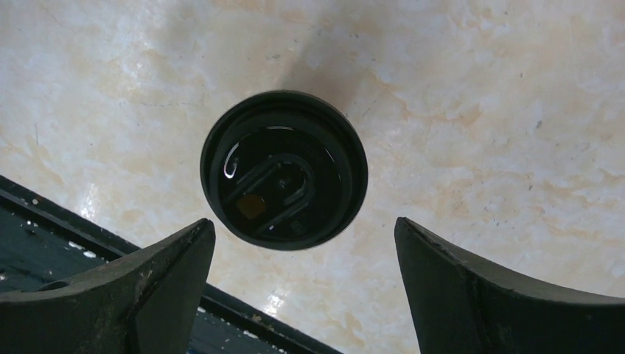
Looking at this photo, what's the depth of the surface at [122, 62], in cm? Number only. 25.8
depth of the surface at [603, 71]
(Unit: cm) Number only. 24.3
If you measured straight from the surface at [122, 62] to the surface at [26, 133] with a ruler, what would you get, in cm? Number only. 11.8
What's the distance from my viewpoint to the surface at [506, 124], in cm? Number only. 26.1
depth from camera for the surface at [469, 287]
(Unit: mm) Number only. 81
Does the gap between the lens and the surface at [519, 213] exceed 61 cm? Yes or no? no
